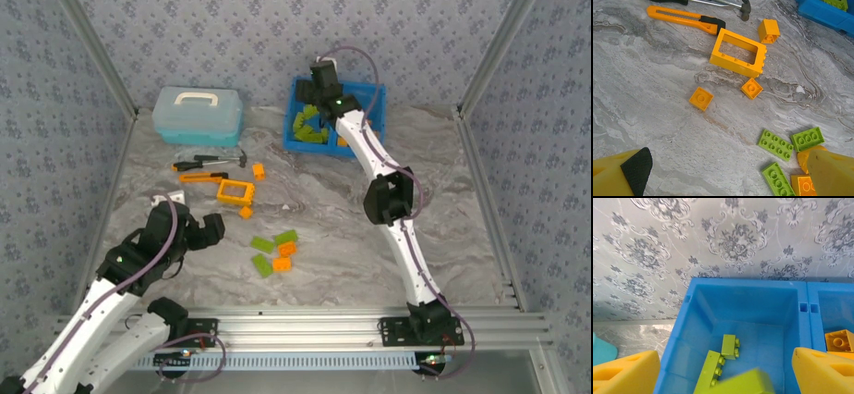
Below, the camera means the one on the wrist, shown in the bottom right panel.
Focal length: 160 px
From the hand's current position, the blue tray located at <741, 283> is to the right.
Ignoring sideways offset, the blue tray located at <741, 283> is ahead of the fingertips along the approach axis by 12.7 centimeters.
